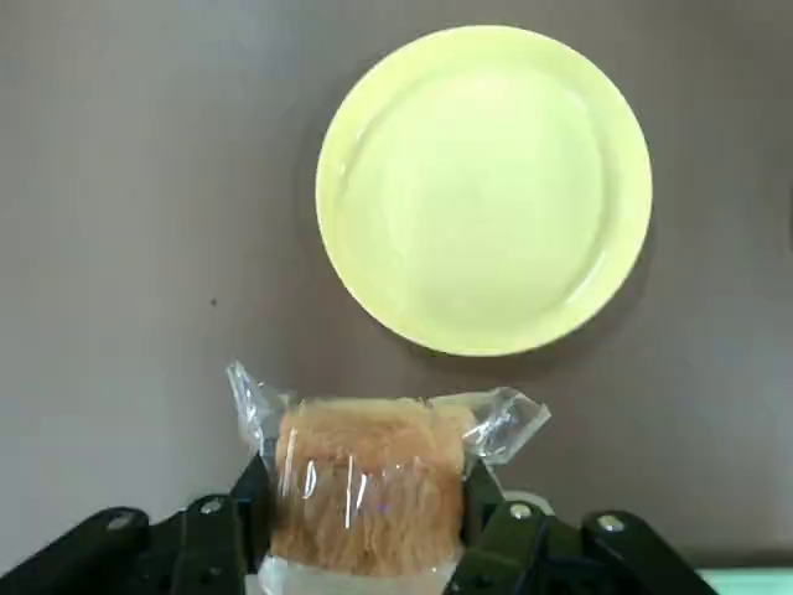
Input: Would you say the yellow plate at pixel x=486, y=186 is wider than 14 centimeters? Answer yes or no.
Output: yes
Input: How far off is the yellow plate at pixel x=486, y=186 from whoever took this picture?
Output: 11.1 inches
